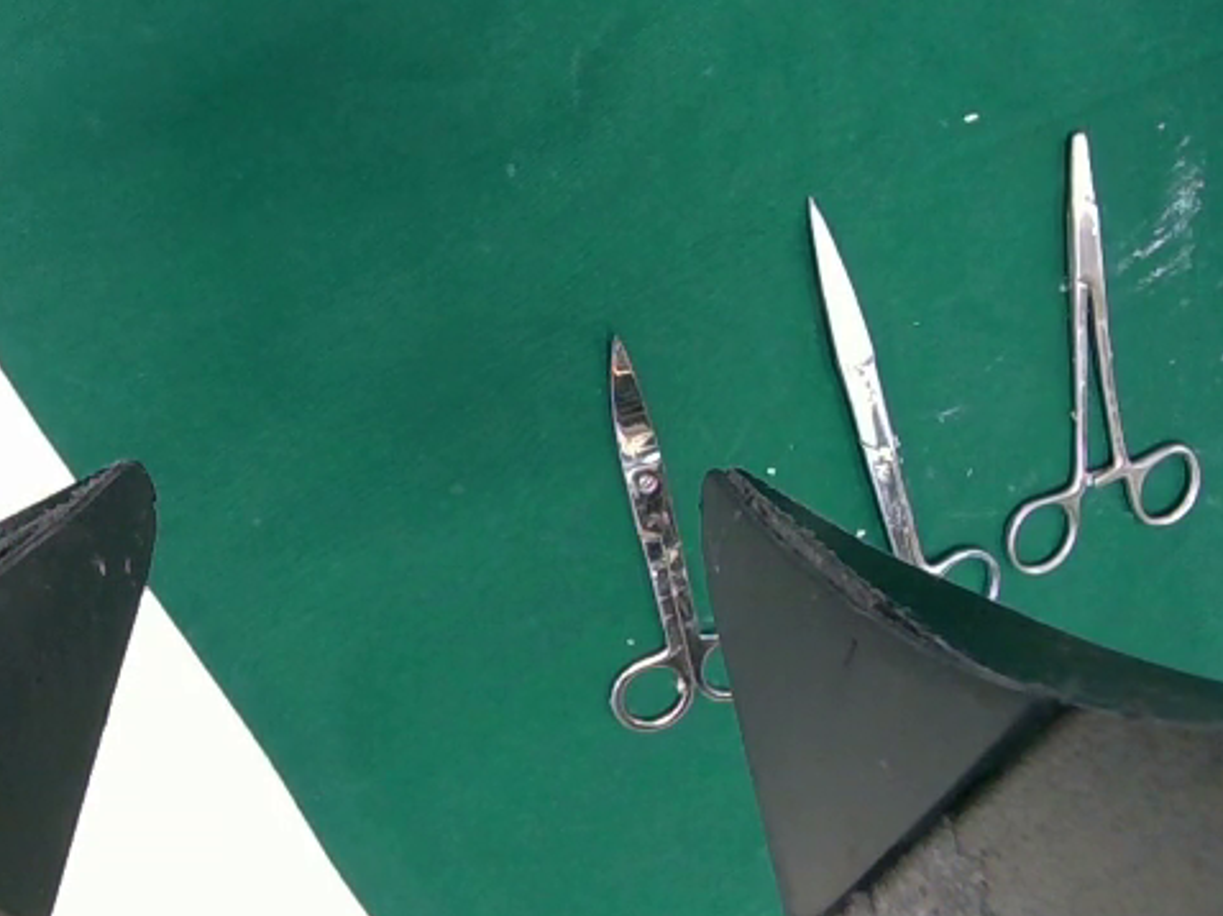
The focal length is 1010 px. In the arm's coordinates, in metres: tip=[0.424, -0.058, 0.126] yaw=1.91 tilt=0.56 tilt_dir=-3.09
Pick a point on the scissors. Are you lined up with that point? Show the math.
Scissors: at (1086, 252)
Where the gripper would land: (374, 296)
Error right in the image ≈ 0.197 m
Error up in the image ≈ 0.004 m
Image right, in the arm's axes = (cos(yaw), sin(yaw)) = (cos(1.91), sin(1.91)) = (-0.333, 0.943)
Image up, in the arm's axes = (-sin(yaw), cos(yaw)) = (-0.943, -0.333)
Move = error right * image right + error up * image up = 0.197 * (-0.333, 0.943) + 0.004 * (-0.943, -0.333) = (-0.069, 0.184) m
New position = tip + move = (0.424, -0.058) + (-0.069, 0.184) = (0.355, 0.126) m
Distance to move = sqrt((-0.069)^2 + 0.184^2) = 0.197 m
Lined up (within 0.02 m)? 0.197 >= 0.02, so no
